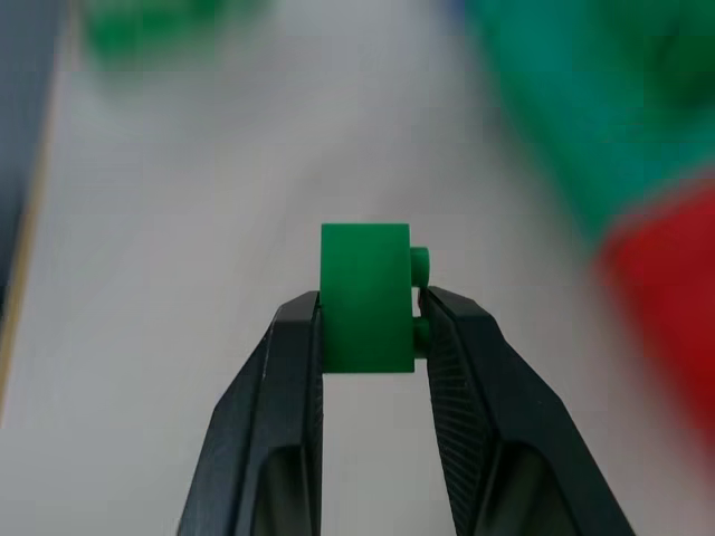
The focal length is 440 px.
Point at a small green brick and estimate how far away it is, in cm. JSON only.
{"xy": [365, 294], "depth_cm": 9.2}
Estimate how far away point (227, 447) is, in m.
0.060
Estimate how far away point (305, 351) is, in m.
0.070
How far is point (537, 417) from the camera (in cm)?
6.0
